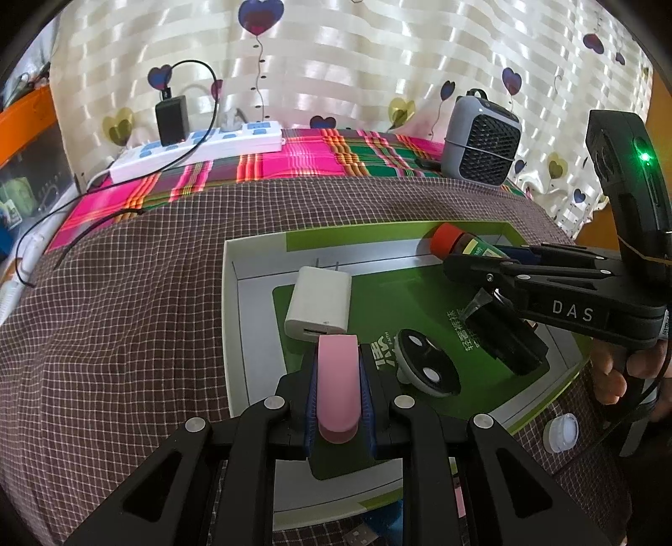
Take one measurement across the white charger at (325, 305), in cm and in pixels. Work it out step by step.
Real size ≈ 3.2 cm
Edge pixels: (290, 300), (349, 310)
Size in the image = √((349 − 290)² + (310 − 300)²) = 60 px
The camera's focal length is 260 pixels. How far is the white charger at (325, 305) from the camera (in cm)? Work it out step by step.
Distance = focal length × real size / size in the image = 260 × 3.2 / 60 = 13.9 cm
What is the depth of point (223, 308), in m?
0.111
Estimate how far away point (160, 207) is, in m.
0.178
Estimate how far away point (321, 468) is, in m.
0.099
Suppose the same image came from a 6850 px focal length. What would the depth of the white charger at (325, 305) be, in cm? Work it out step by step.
Distance = focal length × real size / size in the image = 6850 × 3.2 / 60 = 365.3 cm
